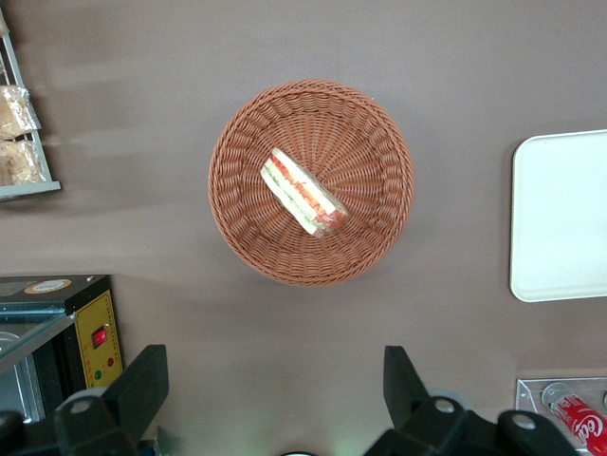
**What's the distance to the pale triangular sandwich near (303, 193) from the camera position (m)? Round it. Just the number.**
0.48

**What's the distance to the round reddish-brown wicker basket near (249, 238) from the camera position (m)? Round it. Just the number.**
0.57

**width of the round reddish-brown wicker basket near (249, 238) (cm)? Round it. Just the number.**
29

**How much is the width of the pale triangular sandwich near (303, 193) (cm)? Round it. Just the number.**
6

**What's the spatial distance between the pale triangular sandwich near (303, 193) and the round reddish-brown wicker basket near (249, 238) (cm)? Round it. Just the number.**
14

